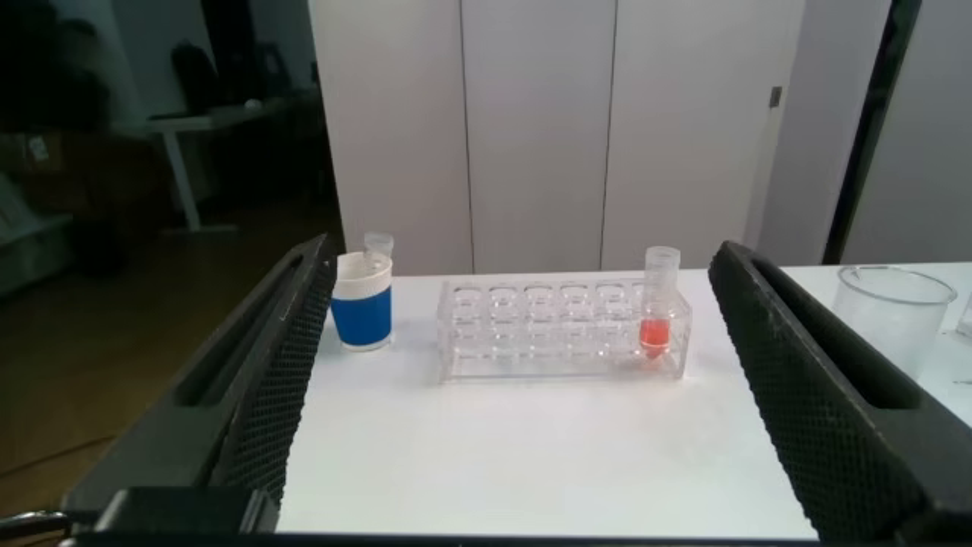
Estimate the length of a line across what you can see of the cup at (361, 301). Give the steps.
Real size: about 10.7 cm
Edge pixels: (361, 252), (361, 350)
Apparent size = 350 - 252 = 98 px
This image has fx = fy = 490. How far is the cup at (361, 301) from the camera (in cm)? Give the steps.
Distance = focal length * real size / apparent size = 490 * 10.7 / 98 = 53.5 cm
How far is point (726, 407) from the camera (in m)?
0.434
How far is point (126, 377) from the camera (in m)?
1.868
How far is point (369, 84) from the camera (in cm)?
118.2
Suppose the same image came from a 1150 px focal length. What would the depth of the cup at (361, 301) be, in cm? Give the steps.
Distance = focal length * real size / apparent size = 1150 * 10.7 / 98 = 125.6 cm
